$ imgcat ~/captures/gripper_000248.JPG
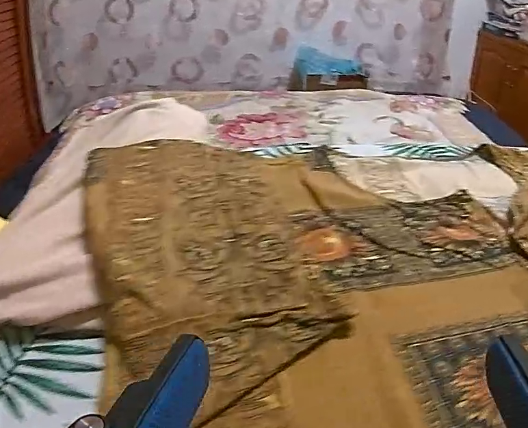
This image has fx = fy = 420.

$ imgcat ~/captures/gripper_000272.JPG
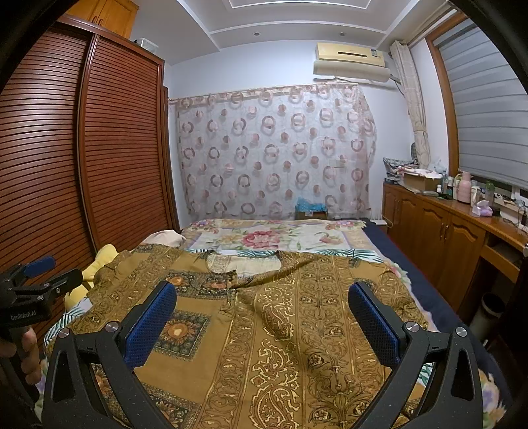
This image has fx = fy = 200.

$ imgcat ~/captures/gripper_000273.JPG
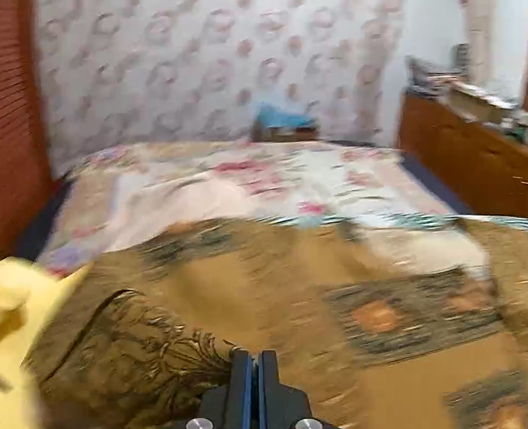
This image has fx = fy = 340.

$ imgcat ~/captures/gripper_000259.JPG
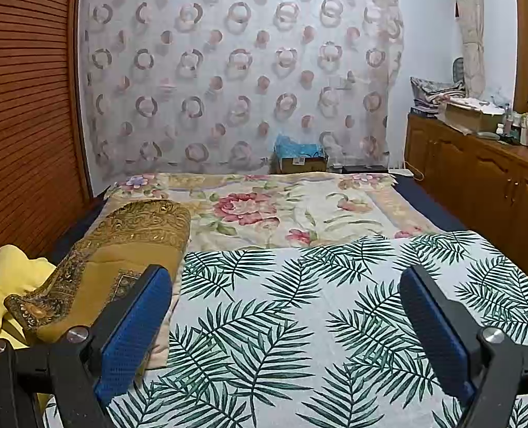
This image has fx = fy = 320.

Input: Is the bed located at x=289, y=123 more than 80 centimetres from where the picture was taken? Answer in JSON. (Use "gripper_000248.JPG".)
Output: {"value": true}
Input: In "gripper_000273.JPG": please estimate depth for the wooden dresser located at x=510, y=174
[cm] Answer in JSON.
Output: {"value_cm": 137}
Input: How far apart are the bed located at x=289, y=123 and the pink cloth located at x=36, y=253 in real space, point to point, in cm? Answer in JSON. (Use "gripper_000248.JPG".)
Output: {"value_cm": 103}
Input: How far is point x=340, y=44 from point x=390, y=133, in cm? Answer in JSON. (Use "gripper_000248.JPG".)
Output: {"value_cm": 104}
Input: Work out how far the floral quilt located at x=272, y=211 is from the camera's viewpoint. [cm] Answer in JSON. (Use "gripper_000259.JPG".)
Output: {"value_cm": 123}
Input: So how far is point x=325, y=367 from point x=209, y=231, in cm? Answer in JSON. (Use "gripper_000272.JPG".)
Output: {"value_cm": 134}
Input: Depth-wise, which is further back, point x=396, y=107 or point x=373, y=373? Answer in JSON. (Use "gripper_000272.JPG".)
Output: {"value": "point x=396, y=107"}
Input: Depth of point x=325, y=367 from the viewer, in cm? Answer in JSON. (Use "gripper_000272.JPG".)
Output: {"value_cm": 20}
